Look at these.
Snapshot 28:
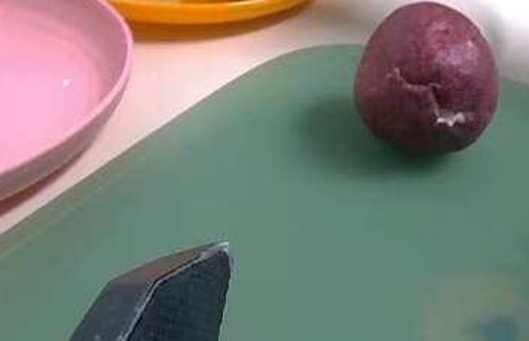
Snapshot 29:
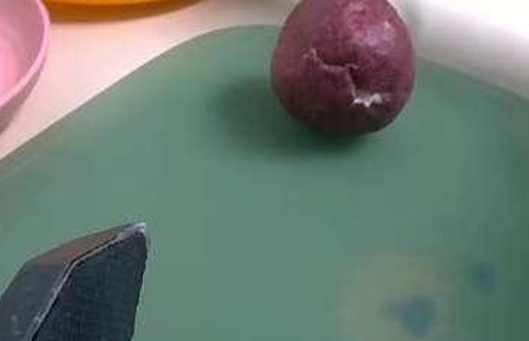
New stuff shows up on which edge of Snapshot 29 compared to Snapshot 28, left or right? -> right
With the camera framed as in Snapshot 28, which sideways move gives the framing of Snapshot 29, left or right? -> right
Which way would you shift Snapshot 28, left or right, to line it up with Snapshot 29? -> left
